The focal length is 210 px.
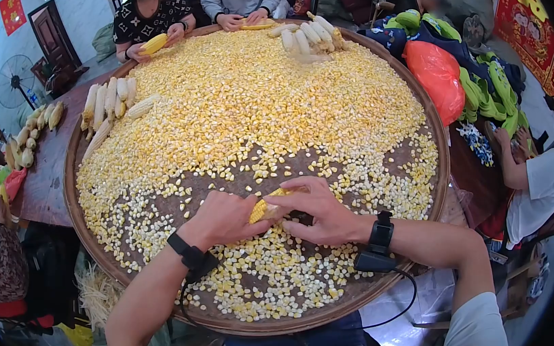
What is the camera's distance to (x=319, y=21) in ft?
2.194

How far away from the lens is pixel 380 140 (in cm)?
48.7

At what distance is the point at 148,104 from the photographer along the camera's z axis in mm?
521

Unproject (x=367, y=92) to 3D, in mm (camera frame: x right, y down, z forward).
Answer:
(261, -223, 522)

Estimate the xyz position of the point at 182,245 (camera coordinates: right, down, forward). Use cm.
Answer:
(-14.6, 11.6, 28.9)

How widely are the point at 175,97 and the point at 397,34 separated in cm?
83.3

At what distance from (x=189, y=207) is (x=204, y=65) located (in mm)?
471

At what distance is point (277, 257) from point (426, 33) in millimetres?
862

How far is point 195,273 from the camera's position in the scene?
318 mm

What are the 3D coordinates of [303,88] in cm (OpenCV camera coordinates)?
(7.4, -22.9, 53.1)

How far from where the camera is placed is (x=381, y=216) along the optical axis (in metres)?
0.320

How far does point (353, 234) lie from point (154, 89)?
27.96 inches

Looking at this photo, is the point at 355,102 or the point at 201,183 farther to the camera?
the point at 355,102

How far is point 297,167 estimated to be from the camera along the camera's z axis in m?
0.459

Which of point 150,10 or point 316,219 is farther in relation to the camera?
point 150,10

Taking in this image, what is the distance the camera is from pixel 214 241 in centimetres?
32.8

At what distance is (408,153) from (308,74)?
368 millimetres

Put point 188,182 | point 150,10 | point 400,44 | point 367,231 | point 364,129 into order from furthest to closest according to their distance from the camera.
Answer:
1. point 150,10
2. point 400,44
3. point 364,129
4. point 188,182
5. point 367,231

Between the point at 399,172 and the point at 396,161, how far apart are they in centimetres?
3.0

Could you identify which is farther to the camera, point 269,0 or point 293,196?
point 269,0

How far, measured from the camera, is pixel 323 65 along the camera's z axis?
2.038 feet

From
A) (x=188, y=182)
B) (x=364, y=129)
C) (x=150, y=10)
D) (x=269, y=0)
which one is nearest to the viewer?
(x=188, y=182)

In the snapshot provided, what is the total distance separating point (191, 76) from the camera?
576 mm
